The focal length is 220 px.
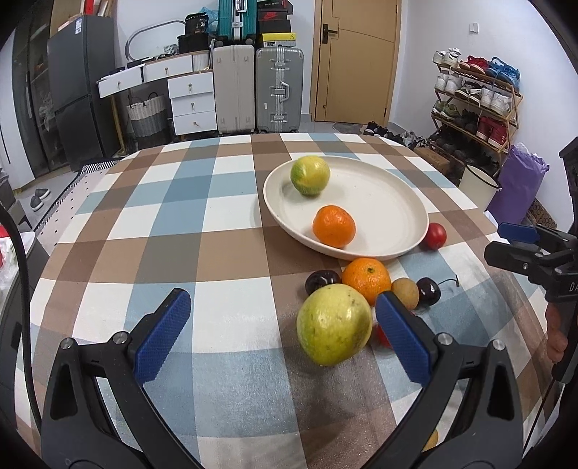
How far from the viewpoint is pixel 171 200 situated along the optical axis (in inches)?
10.58

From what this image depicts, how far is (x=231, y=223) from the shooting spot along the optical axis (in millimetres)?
239

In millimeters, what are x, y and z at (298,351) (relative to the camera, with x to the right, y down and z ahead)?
(11, 88, 139)

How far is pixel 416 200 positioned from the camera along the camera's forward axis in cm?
24.7

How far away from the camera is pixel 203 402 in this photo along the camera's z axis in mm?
105

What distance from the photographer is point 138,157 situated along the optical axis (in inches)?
15.10

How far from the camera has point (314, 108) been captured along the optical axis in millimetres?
1942

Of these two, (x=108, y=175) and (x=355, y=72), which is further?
(x=355, y=72)

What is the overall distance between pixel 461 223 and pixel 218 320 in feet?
1.117

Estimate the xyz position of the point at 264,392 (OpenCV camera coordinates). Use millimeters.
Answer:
(-12, 109, 115)

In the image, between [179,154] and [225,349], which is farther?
[179,154]

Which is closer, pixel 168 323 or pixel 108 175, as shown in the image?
pixel 168 323

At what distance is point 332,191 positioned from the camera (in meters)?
0.286

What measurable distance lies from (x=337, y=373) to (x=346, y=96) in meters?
2.316

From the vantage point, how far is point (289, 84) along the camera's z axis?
4.422ft

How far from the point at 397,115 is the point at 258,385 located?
8.458ft

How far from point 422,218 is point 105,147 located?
212.9 cm

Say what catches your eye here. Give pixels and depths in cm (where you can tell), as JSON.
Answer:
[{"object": "red tomato", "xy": [435, 235], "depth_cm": 20.2}, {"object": "small brown fruit", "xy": [405, 293], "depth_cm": 14.8}, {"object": "cream plate", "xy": [390, 212], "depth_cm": 25.8}, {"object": "shoe rack", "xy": [472, 106]}, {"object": "fridge", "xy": [72, 101]}, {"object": "orange", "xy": [333, 226], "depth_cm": 18.9}]
